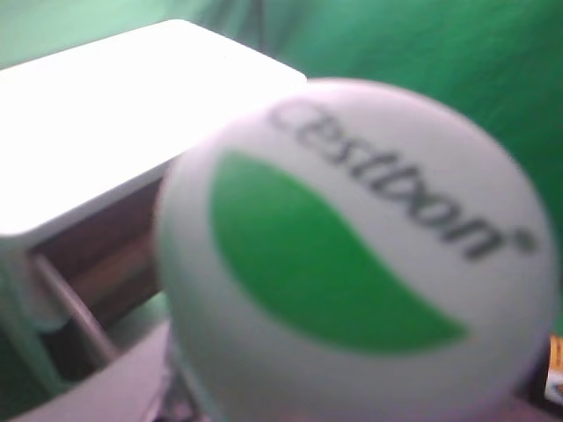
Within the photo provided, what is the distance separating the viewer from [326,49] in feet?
2.623

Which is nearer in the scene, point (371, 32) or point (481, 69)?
point (481, 69)

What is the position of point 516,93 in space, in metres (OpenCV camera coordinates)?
(0.339, -0.149, 0.630)

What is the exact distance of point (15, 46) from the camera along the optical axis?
56.6 cm

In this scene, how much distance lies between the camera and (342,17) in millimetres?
759

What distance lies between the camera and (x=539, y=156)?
2.084 feet

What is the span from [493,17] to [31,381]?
76.5 cm

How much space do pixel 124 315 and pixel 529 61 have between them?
2.012ft

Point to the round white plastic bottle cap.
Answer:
[355, 255]

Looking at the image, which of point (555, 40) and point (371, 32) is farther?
point (371, 32)

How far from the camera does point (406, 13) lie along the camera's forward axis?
0.689m

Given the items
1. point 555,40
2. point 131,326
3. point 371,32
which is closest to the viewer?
point 131,326

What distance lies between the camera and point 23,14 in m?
0.558

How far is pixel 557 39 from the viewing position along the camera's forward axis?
0.578 metres

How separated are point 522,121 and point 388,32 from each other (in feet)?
0.825

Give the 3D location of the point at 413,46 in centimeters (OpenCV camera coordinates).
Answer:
(21.1, -24.2, 69.9)

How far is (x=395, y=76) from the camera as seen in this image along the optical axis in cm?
73.0
